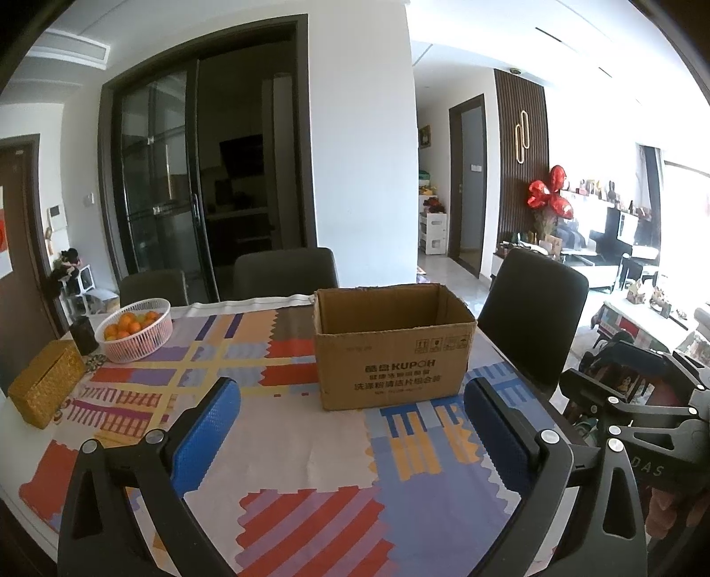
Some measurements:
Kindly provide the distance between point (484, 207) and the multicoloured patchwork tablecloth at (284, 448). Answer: about 288.8 centimetres
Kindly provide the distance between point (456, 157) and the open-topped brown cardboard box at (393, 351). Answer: about 361.1 centimetres
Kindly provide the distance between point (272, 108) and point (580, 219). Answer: about 344.6 centimetres
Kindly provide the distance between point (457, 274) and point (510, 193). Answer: about 115.0 centimetres
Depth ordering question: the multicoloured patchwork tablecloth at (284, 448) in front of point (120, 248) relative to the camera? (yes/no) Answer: yes
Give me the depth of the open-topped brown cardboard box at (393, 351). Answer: about 36.2 centimetres
